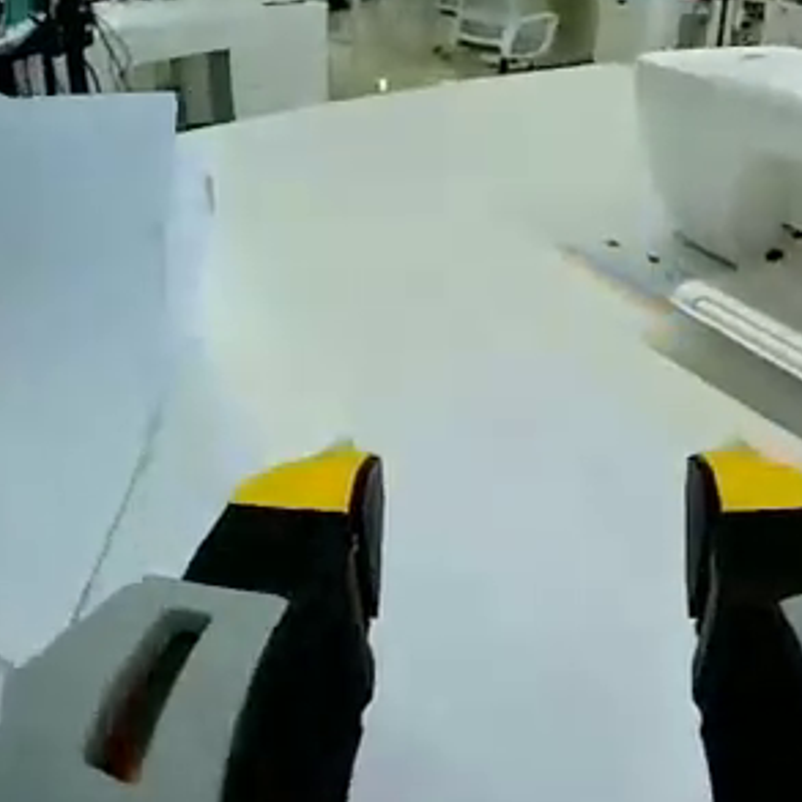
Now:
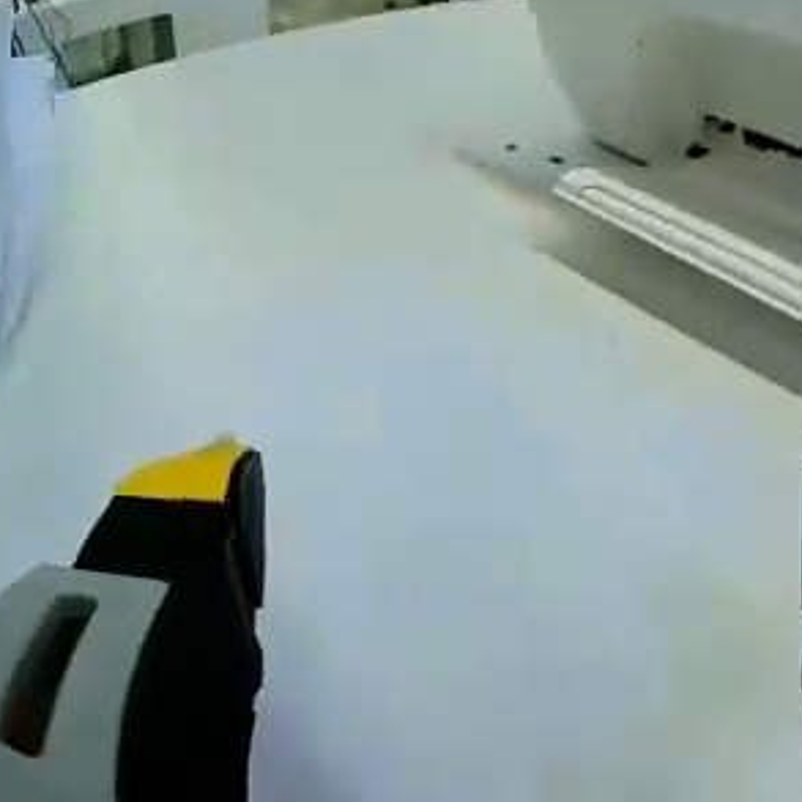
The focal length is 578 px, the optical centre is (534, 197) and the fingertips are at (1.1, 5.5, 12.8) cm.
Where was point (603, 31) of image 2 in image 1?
[707, 159]
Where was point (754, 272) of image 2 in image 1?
out of view
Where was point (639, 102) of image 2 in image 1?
[733, 217]
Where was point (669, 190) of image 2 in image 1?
[760, 298]
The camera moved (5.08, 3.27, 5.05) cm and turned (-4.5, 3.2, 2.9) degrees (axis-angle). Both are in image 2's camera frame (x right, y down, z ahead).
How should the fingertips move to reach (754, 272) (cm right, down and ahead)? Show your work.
In image 1: out of view, so can't triangulate
Depth ≈ 22.2 cm
Right of the camera ≈ 9.0 cm
Down from the camera ≈ 3.0 cm
From the fingertips = (right, down, depth) - fingertips = (9.0, 3.0, 22.2) - (1.1, 5.5, 12.8) = (7.9, -2.5, 9.4) cm
Is that point where the fingertips would close? no
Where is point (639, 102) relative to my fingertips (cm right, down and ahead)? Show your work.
In image 1: (733, 217)
Lens distortion: small
Corrected for the turn = (733, 217) rotated by (4.5, -3.2, -2.9) degrees = (697, 163)
Shift in y = 163 - 102 = 61 px
Pixels from centre = 163 - 197 = -34 px
Depth = (focal length * move down - pixels from centre * move ahead) / shift = (578 * 3.27 - (-34) * 5.05) / 61 = (1890.06 - (-171.7)) / 61 = 2061.76 / 61 = 33.8 cm
Right of the camera ≈ 6.3 cm
Down from the camera ≈ -5.7 cm
From the fingertips = (right, down, depth) - fingertips = (6.3, -5.7, 33.8) - (1.1, 5.5, 12.8) = (5.2, -11.2, 21.0) cm
Is that point where the fingertips would close? no
